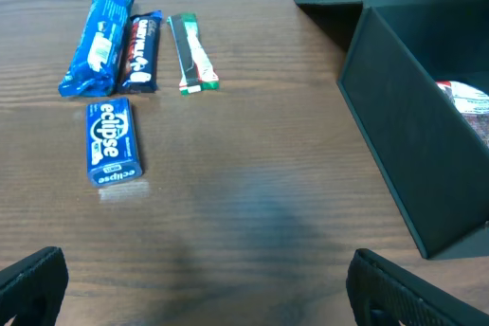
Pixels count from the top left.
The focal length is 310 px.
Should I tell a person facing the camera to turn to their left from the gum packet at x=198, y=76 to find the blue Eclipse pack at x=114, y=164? no
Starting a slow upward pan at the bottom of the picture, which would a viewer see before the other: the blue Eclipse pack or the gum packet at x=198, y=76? the blue Eclipse pack
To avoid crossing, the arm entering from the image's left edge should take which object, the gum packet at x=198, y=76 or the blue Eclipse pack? the blue Eclipse pack
